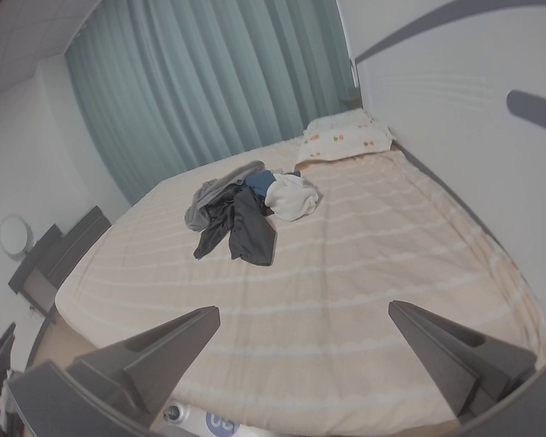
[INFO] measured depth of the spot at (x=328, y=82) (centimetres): 130
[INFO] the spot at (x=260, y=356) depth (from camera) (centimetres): 26
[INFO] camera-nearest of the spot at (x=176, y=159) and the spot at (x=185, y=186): spot at (x=185, y=186)
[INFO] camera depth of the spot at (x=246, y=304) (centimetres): 35
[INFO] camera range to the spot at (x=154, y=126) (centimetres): 175
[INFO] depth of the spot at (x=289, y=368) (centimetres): 23
